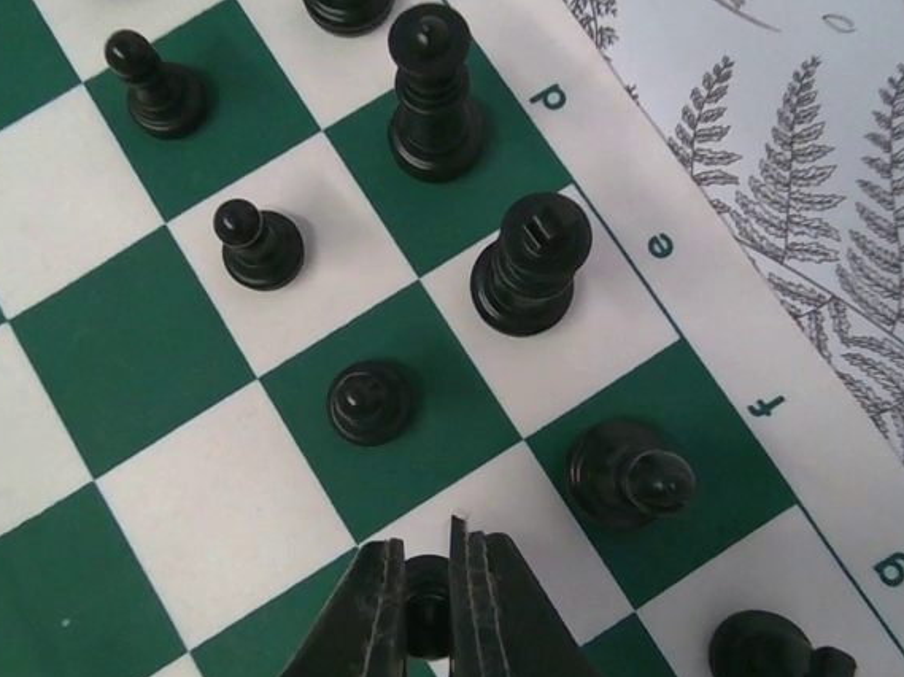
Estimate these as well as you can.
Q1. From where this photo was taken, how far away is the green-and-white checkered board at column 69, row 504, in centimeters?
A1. 13.0 cm

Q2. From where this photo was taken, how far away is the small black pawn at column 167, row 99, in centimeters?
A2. 13.2 cm

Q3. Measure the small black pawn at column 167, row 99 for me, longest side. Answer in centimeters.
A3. 2.2 cm

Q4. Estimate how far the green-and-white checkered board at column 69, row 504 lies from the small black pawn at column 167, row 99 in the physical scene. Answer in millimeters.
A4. 81 mm

